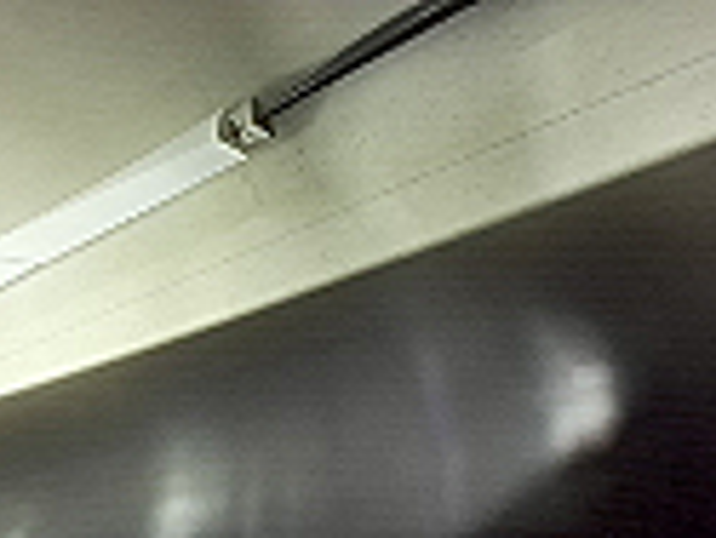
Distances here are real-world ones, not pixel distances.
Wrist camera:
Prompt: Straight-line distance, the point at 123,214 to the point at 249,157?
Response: 25.3 cm

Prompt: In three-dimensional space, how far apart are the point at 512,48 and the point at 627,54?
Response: 13.2 cm

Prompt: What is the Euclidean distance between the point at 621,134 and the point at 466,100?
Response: 19.3 cm

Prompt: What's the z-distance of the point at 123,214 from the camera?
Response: 88.9 cm

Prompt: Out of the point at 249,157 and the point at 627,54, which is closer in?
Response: the point at 627,54

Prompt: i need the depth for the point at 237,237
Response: 84.4 cm

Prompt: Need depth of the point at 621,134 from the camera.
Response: 63.6 cm

